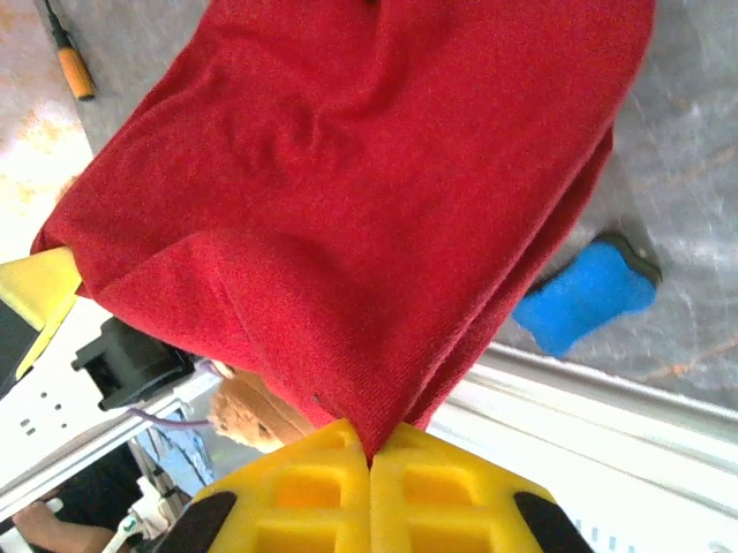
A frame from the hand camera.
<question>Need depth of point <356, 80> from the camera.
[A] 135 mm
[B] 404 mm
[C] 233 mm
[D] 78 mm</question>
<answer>[C] 233 mm</answer>
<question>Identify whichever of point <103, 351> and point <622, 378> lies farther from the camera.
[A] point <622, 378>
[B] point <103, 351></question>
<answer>[B] point <103, 351></answer>
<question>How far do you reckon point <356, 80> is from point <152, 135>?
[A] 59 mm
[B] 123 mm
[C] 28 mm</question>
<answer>[B] 123 mm</answer>
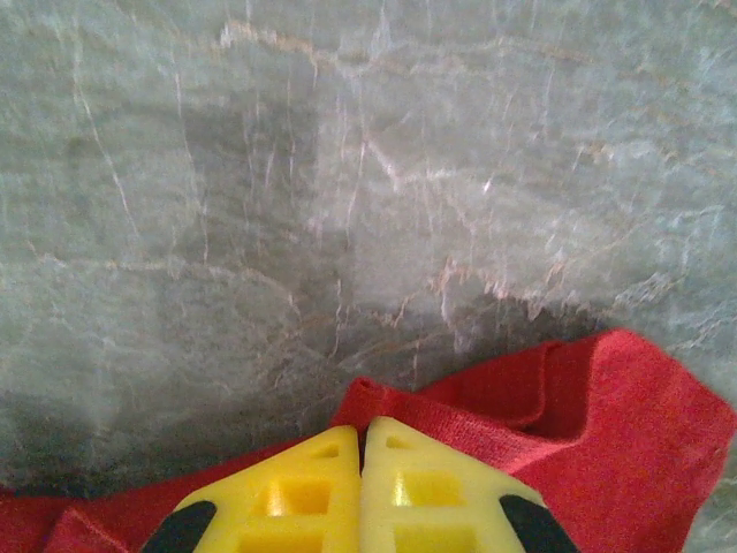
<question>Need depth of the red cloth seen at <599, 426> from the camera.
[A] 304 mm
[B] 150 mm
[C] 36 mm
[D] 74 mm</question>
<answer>[B] 150 mm</answer>
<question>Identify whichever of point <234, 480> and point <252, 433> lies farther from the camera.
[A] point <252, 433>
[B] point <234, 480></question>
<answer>[A] point <252, 433></answer>
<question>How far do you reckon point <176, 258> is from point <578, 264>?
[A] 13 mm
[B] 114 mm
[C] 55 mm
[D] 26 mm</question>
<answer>[B] 114 mm</answer>
